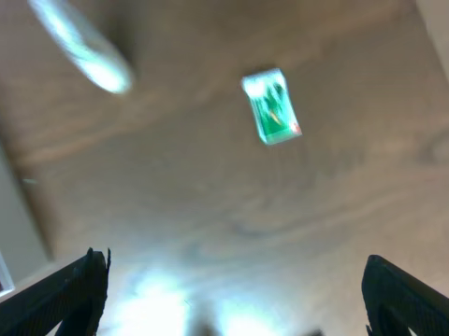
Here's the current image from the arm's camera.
Compute the lateral displacement of the green packet from the center of the fingertips.
(A) right 40mm
(B) left 40mm

A

Along the approach direction, how far must the gripper still advance to reach the green packet?
(A) 174mm
(B) 352mm
(C) 43mm
(D) 86mm

B

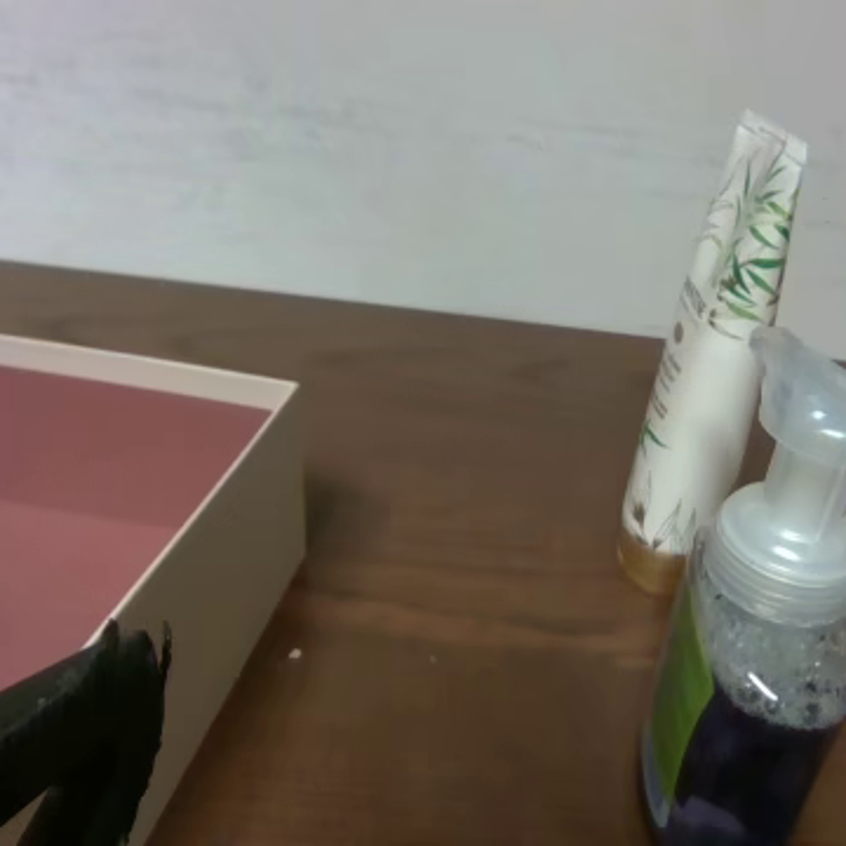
Compute the lateral displacement of the tall white lotion tube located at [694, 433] from the center of the fingertips.
(A) right 65mm
(B) left 65mm

A

Along the approach direction, how far must the gripper still advance to reach the tall white lotion tube?
(A) 100mm
(B) 212mm
(C) 450mm

B

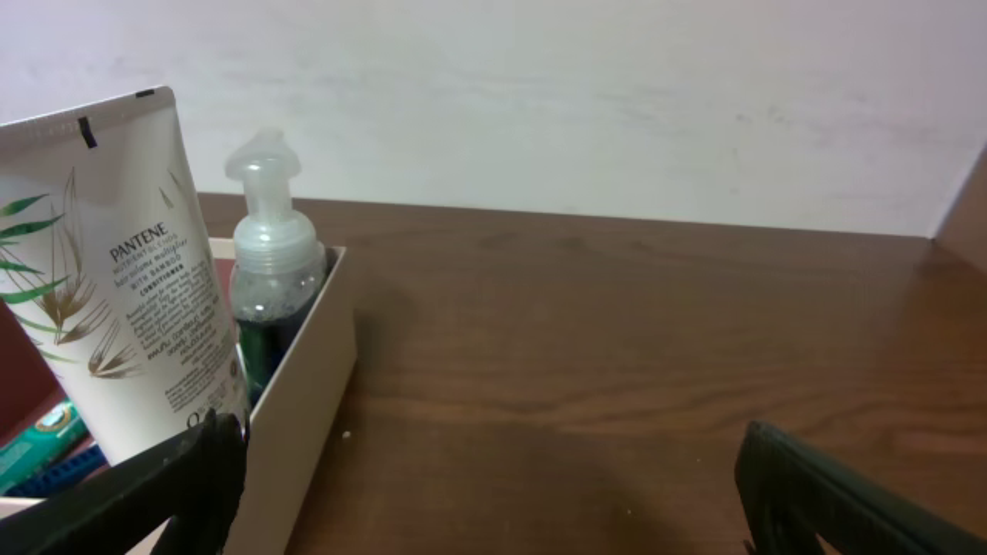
Compute the lateral displacement of the green packet from the center of the fingertips.
(A) left 246mm
(B) right 246mm

A

Along the approach direction, how far must the gripper still advance to reach the green packet?
(A) 140mm
(B) 83mm

A

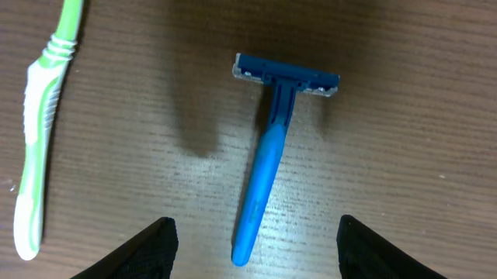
Compute the lateral displacement of the blue razor from the center of the fingertips. In millimeters, please.

right 17mm

Along the approach direction, how far must the gripper still advance to reach the blue razor?
(A) 28mm
(B) 52mm
(C) 15mm

A

